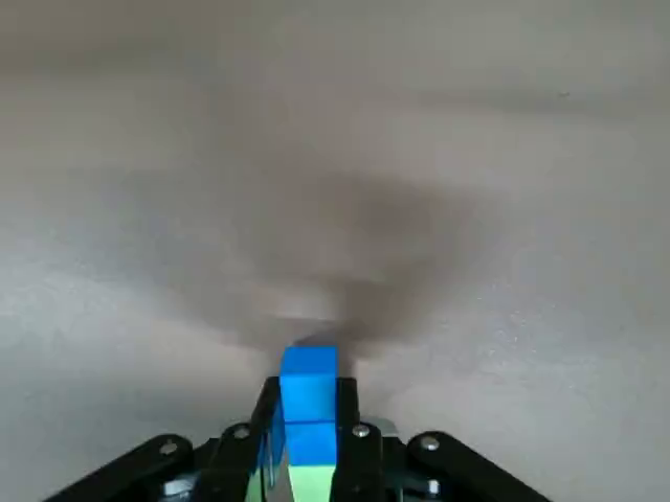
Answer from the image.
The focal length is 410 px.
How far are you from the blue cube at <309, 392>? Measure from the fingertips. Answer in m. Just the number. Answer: 0.020
